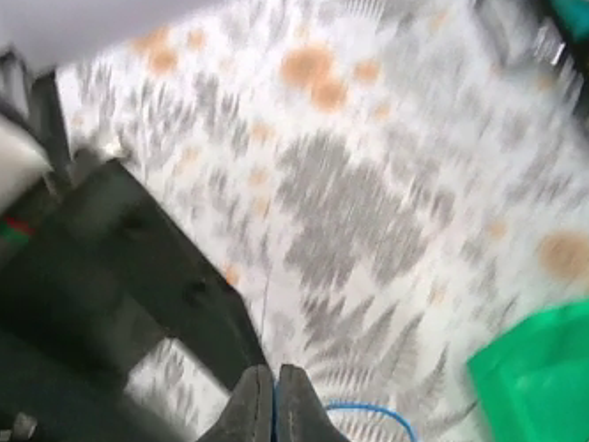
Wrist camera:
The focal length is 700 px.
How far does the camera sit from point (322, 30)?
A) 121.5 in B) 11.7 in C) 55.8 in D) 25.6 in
D)

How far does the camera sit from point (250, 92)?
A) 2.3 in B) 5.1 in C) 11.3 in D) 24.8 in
D)

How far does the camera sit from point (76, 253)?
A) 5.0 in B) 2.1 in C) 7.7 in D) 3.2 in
C)

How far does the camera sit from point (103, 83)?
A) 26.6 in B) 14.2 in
A)

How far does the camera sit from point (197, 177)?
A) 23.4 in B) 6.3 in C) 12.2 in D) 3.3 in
A)

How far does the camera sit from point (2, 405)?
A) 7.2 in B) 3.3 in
A)

